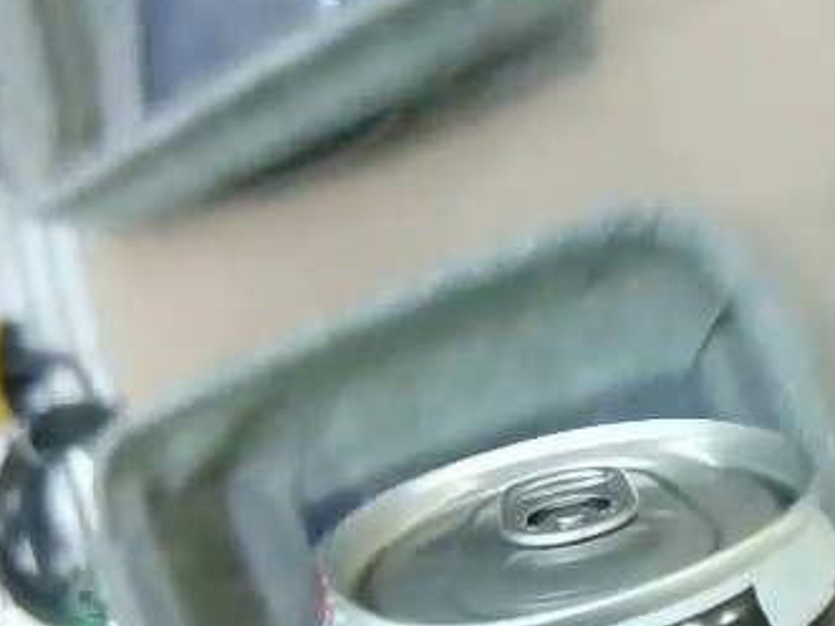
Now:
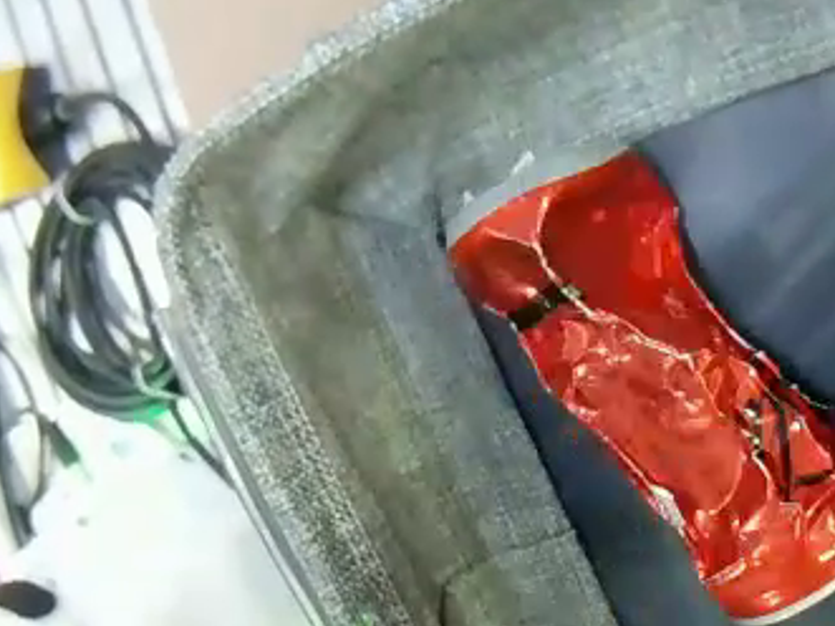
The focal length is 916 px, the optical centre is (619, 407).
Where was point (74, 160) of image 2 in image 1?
[36, 408]
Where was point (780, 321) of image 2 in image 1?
hidden
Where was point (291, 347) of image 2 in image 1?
[180, 583]
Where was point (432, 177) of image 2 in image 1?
[296, 464]
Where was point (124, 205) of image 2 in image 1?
[74, 452]
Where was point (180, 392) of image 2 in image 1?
[107, 618]
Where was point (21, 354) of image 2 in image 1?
out of view
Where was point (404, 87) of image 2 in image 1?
[275, 403]
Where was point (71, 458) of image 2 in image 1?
out of view
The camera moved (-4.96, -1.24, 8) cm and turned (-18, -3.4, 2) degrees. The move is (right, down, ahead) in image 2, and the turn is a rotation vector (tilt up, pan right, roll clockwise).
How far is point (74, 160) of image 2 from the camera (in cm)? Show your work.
Same point in image 1: (36, 408)
Lens distortion: too large to triangulate
Depth by eye ≈ 43.6 cm
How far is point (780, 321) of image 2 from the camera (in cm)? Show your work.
Same point in image 1: hidden, so can't triangulate
Depth by eye ≈ 23.9 cm
